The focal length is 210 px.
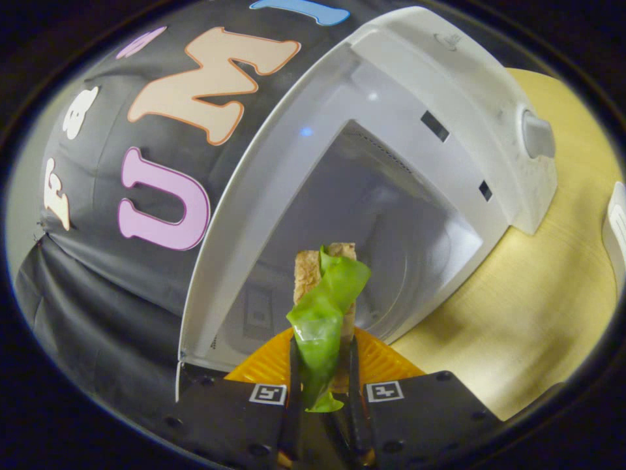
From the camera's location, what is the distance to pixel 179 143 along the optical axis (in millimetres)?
363

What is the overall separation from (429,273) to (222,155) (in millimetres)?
468

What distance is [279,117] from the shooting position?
0.081 meters

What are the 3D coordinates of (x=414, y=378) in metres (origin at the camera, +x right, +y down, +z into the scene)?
(0.041, 0.066, 0.058)

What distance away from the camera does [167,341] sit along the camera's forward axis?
552 millimetres

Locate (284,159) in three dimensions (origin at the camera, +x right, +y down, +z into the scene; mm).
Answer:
(-14, -40, 92)

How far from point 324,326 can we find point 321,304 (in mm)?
14

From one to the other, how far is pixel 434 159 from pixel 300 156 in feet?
0.268

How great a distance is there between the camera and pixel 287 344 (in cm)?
10.4

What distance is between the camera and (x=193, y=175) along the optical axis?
1.372 feet

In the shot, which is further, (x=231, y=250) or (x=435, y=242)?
(x=435, y=242)

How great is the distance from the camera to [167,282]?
21.77 inches

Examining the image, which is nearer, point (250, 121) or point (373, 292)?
point (373, 292)

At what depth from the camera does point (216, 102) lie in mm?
329

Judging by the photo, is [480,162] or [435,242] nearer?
[480,162]

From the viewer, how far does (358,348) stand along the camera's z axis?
3.90 inches

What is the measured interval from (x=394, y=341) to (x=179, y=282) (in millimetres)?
639

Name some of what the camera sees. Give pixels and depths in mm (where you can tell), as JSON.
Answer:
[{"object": "green lettuce leaf", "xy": [326, 306], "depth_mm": 102}, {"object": "white tray", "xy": [618, 228]}, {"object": "white microwave", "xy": [462, 85]}, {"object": "sandwich", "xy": [309, 271], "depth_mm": 128}]
